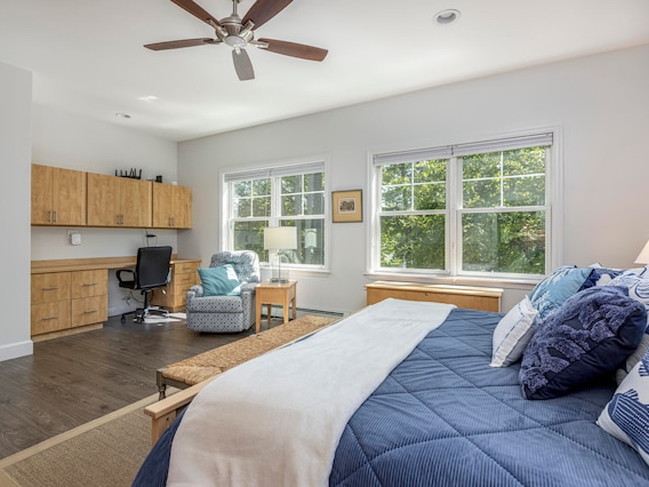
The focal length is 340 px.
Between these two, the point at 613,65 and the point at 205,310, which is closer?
the point at 613,65

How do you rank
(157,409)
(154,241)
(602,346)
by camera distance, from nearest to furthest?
(602,346)
(157,409)
(154,241)

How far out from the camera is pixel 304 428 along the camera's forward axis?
91 centimetres

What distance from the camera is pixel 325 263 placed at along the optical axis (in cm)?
444

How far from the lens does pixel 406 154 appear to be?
153 inches

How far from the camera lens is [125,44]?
2873mm

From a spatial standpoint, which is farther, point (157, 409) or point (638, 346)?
point (157, 409)

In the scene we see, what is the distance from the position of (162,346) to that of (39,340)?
145 cm

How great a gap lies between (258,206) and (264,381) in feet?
13.9

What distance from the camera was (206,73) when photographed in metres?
3.38

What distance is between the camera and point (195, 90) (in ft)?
12.5

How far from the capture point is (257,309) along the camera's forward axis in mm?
3977

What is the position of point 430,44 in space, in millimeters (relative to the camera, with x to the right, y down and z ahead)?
(887, -1674, 2863)

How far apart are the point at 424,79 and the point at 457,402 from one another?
3.37 metres

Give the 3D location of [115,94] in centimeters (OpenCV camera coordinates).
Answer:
(-238, -170, 389)

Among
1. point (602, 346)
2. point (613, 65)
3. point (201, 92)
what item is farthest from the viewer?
point (201, 92)

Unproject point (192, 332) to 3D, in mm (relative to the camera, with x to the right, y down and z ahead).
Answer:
(-1572, 1054, 4067)

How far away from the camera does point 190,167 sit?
5711 mm

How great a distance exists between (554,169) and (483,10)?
1.60 meters

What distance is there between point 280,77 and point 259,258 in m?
2.59

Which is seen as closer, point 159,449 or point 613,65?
point 159,449

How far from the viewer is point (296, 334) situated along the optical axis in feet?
8.41

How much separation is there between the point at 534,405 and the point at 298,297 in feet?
12.4
